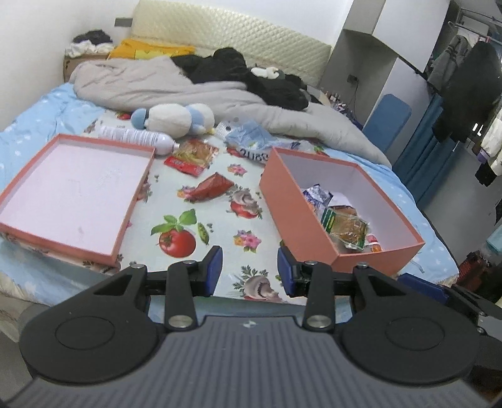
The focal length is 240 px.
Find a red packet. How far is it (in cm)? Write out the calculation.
Location: (213, 186)
Endpoints: (203, 180), (214, 197)
Size in pixels = √((214 − 203)² + (197 − 180)²) = 20 px
True size ≈ 4.8 cm
Distance = focal length × true size / size in pixels = 240 × 4.8 / 20 = 57.6 cm
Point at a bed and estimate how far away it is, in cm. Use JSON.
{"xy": [200, 226], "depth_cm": 46.4}
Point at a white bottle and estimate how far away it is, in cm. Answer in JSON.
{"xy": [135, 137], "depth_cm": 55.4}
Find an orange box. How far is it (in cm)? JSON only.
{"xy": [301, 207], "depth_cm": 43.9}
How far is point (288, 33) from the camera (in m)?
1.710
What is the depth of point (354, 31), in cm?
155.6
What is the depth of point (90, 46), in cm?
124.5
